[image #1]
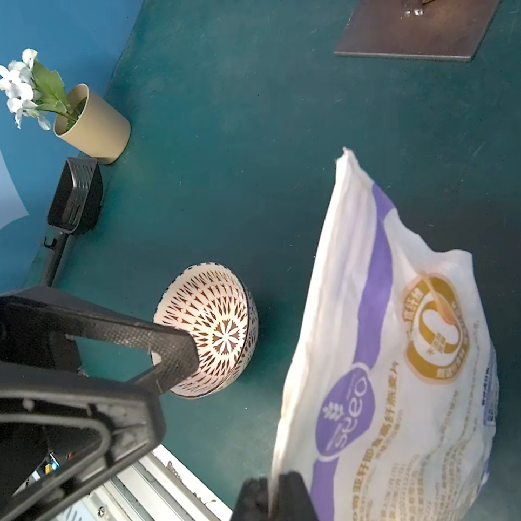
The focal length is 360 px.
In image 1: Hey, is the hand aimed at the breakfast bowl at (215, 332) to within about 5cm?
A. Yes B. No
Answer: B
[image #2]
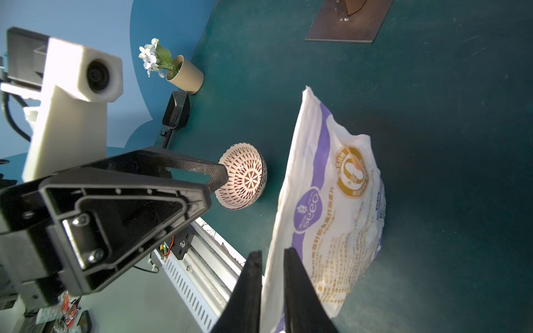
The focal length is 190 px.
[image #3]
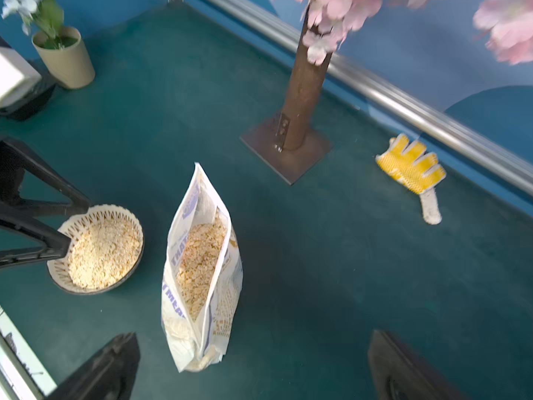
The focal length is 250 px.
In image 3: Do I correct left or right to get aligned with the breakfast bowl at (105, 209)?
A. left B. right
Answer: A
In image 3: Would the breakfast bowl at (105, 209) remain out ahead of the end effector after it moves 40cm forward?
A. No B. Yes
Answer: A
